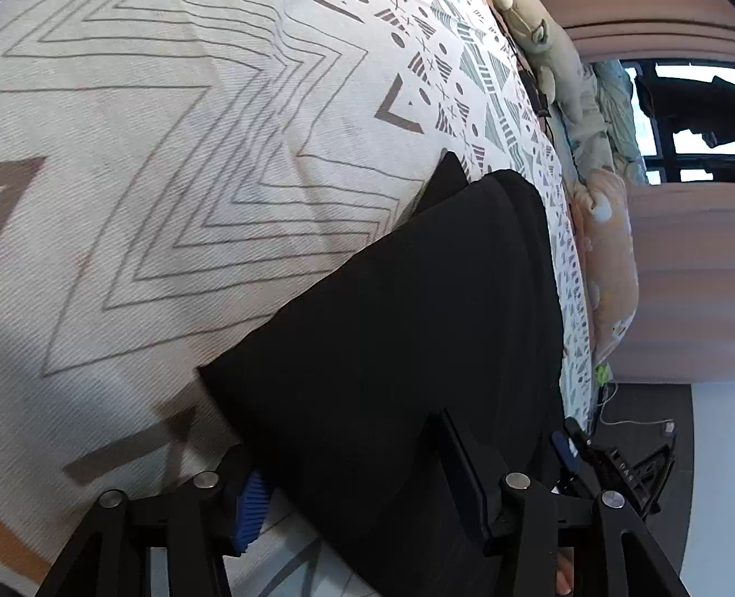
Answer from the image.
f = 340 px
Query: Find the patterned bedspread and give the pixel.
Result: (149, 174)
Query: For my depth test, please say which of the surface at (134, 343) and the surface at (262, 115) is the farther object. Answer in a sentence.
Result: The surface at (262, 115) is more distant.
